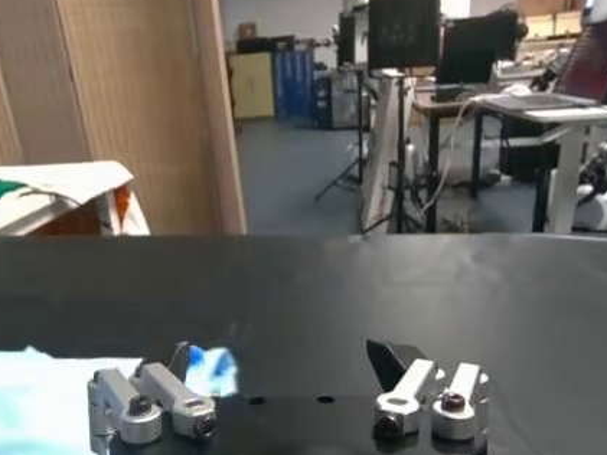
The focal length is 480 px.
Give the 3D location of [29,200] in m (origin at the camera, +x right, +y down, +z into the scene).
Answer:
(-0.591, -0.058, 0.969)

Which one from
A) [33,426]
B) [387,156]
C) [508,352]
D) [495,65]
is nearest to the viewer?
[33,426]

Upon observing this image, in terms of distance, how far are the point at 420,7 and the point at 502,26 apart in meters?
1.811

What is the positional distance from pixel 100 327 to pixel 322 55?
6.423m

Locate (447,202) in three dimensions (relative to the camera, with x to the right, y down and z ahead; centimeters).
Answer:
(95.2, -16.6, 327.5)

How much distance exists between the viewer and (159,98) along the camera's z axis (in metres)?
1.915

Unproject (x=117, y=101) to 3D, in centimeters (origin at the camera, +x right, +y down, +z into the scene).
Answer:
(-74.6, -50.5, 184.6)

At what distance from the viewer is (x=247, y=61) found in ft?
21.492

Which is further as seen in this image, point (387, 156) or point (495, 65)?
point (495, 65)

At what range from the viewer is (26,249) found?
669 millimetres

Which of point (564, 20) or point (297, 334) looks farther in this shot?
point (564, 20)

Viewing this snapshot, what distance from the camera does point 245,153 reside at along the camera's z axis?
5.270m

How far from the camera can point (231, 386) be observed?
35.6 cm

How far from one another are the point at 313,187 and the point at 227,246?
3255 millimetres

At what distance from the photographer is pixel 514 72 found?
307.5 cm

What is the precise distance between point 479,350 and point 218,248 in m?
0.354

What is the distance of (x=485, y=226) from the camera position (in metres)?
2.825

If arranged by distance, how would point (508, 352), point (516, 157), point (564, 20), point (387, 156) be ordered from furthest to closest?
point (564, 20)
point (516, 157)
point (387, 156)
point (508, 352)

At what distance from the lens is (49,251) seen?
65.7 cm

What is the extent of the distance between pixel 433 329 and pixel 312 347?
0.108 metres

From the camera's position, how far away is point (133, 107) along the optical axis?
1878mm

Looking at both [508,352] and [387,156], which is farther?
[387,156]

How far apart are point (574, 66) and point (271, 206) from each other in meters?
2.147
